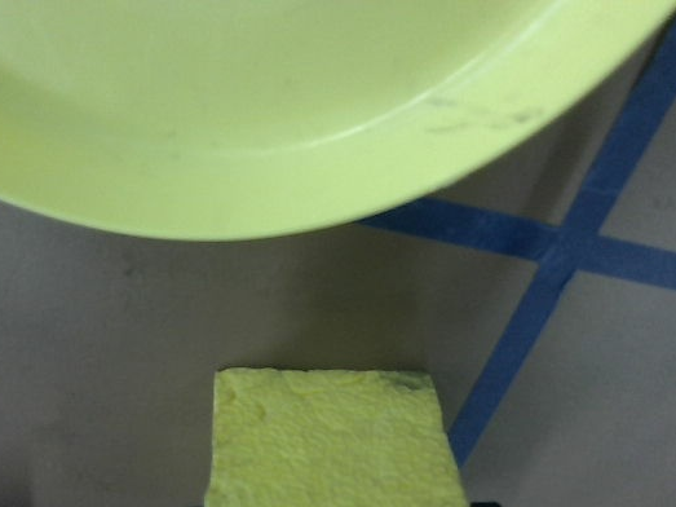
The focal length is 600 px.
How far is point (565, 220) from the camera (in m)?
0.142
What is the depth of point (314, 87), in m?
0.118
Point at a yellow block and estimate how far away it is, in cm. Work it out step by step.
Pixel: (339, 492)
Endpoints: (206, 494), (464, 494)
Span in the image = 464 − 206 = 258 px
Actual span ≈ 5.7 cm
Distance from the camera = focal length × actual span ÷ span in the image = 600 × 5.7 ÷ 258 = 13.3 cm
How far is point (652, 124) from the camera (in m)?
0.129
